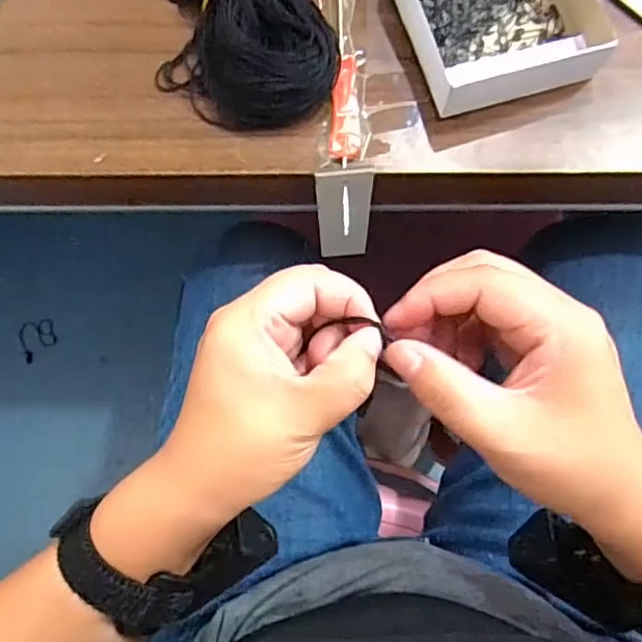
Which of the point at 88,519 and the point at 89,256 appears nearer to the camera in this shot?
the point at 88,519

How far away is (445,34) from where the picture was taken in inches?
13.96

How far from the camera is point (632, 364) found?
42.3cm

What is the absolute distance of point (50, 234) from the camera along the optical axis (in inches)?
42.57

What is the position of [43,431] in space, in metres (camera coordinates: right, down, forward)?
(-0.511, 0.203, 1.112)

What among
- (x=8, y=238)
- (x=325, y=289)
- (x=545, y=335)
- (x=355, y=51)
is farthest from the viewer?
(x=8, y=238)

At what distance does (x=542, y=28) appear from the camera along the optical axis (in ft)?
1.16

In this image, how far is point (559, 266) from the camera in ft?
1.51

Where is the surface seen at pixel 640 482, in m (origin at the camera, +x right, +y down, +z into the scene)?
(0.127, 0.064, 0.241)

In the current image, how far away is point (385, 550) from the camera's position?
0.40 metres

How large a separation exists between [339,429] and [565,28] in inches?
12.30

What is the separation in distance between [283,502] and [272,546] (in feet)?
0.34

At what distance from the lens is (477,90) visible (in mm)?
324

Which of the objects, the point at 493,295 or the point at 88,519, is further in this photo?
the point at 88,519

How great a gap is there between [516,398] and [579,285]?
0.25m

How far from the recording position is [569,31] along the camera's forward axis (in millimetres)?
354

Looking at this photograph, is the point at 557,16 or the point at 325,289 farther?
the point at 557,16

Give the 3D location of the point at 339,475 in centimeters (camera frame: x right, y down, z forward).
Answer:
(1.4, 11.9, 46.8)

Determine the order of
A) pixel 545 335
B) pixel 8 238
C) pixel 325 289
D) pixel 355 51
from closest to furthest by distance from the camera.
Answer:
pixel 545 335 → pixel 325 289 → pixel 355 51 → pixel 8 238

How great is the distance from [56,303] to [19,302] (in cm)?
6.5

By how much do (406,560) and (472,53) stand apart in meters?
0.31

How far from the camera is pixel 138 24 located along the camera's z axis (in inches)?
14.47

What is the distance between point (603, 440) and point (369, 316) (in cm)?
10.2
